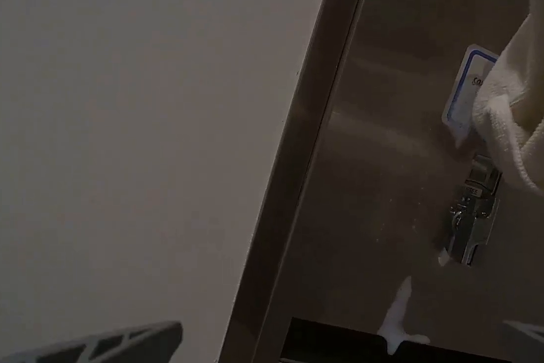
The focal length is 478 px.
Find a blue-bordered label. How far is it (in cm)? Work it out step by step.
Location: (465, 84)
Opposite edges: (450, 134), (484, 48)
Span in the image = √((484 − 450)² + (134 − 48)²) = 92 px
True span ≈ 6.4 cm
Distance from the camera = focal length × true span ÷ span in the image = 478 × 6.4 ÷ 92 = 33.3 cm
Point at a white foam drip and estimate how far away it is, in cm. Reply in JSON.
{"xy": [400, 317], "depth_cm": 34.8}
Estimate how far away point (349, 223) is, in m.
0.328
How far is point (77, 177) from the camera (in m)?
0.377
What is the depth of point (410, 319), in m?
0.350
